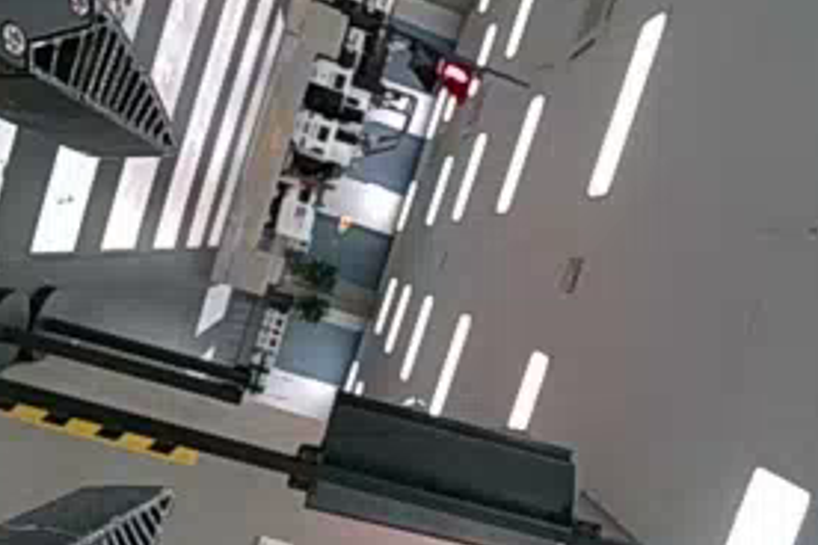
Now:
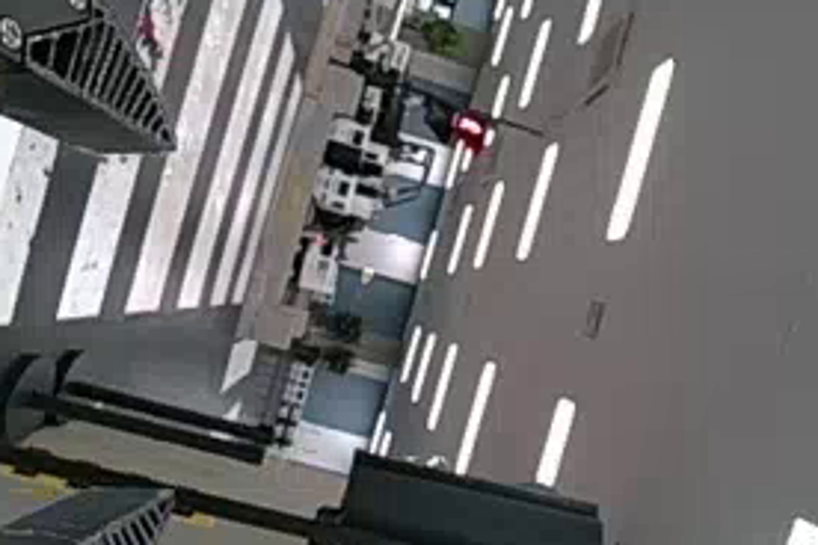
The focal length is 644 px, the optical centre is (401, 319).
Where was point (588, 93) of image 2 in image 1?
[576, 45]
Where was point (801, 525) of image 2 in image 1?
[761, 474]
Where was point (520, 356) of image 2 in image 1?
[496, 310]
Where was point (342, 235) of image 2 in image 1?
[320, 182]
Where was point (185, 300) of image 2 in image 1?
[161, 240]
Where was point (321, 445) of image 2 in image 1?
[293, 392]
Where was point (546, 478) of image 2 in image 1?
[518, 425]
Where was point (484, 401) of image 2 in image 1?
[458, 353]
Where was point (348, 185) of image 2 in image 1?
[327, 130]
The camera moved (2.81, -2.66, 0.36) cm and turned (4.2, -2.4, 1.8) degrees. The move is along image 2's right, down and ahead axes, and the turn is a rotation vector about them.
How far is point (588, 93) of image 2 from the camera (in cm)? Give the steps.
In image 1: (576, 45)
Lens distortion: small
Without the rotation = (576, 45) rotated by (-4.2, 2.4, -1.8) degrees = (592, 91)
Parallax in x = 592 - 588 = 4 px, too small to triangulate
Depth ~ 536.6 cm
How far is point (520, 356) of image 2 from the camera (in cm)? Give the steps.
In image 1: (496, 310)
Lens distortion: small
Without the rotation = (496, 310) rotated by (-4.2, 2.4, -1.8) degrees = (524, 354)
Parallax in x = 524 - 520 = 4 px, too small to triangulate
Depth ~ 521.7 cm
